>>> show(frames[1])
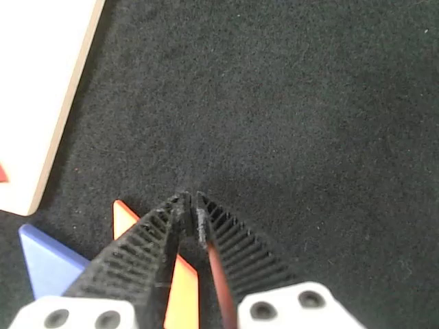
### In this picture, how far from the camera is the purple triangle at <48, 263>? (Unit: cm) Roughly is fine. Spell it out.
Thirteen centimetres.

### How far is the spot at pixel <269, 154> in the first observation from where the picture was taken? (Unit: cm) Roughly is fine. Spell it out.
Fourteen centimetres.

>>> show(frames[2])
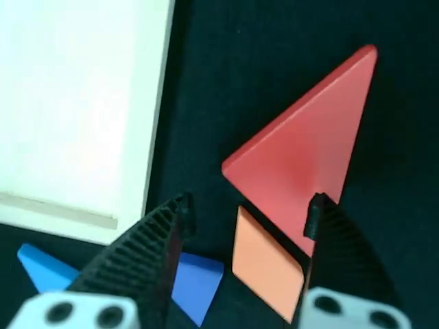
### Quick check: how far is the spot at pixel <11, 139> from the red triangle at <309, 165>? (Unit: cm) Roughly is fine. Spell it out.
Twelve centimetres.

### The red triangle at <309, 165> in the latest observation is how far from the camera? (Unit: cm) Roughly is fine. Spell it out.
Twelve centimetres.

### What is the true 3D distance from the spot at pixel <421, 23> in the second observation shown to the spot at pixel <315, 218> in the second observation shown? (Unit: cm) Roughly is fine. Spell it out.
Seven centimetres.

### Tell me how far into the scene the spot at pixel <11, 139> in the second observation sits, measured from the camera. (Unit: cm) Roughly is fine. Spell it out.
Thirteen centimetres.

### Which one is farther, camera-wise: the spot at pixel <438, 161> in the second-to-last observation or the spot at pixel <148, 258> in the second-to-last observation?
The spot at pixel <438, 161> in the second-to-last observation.

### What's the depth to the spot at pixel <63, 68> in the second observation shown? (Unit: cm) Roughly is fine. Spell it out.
Eleven centimetres.

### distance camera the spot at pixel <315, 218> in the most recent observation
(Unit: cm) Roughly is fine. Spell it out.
Eleven centimetres.

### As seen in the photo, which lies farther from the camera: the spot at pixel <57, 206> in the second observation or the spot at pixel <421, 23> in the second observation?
The spot at pixel <57, 206> in the second observation.

